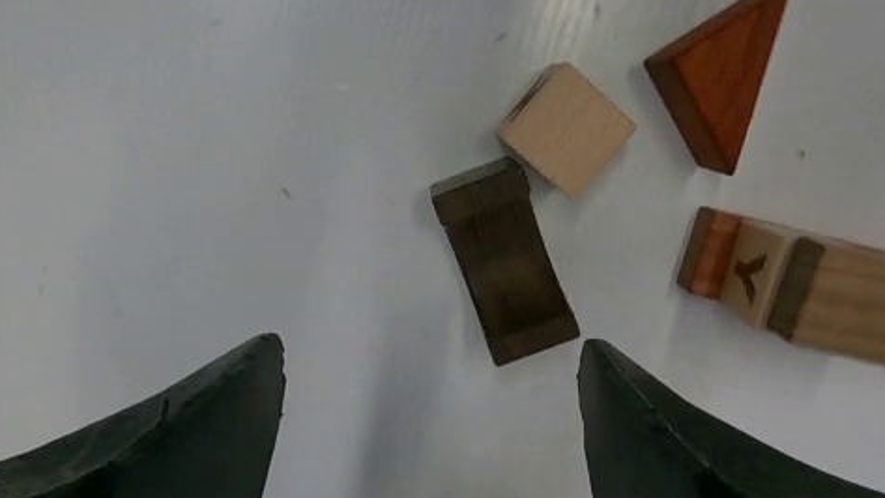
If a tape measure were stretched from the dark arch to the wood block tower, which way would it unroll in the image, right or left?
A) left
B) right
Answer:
B
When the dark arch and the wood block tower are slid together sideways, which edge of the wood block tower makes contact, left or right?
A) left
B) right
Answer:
A
